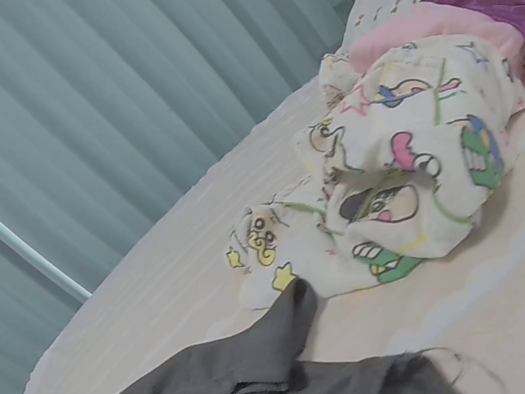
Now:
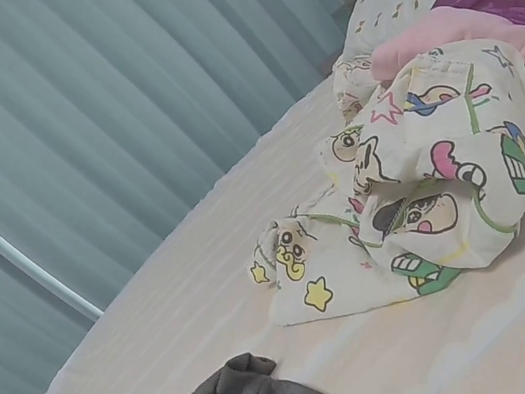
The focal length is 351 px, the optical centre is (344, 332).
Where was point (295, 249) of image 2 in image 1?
[267, 235]
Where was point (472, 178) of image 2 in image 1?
[427, 168]
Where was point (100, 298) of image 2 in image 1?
[90, 281]
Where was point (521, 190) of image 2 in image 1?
[479, 182]
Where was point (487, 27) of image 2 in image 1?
[465, 23]
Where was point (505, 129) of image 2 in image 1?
[467, 122]
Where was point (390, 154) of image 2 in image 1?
[355, 144]
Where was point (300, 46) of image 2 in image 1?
[301, 37]
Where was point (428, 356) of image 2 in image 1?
[380, 342]
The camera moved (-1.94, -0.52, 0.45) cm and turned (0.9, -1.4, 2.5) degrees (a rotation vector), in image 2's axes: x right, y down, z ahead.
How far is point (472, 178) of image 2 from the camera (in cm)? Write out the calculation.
Same point in image 1: (427, 168)
Lens distortion: too large to triangulate
Depth: about 14.9 cm
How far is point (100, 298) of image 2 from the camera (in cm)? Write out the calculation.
Same point in image 1: (90, 281)
Lens distortion: too large to triangulate
Depth: about 138.8 cm
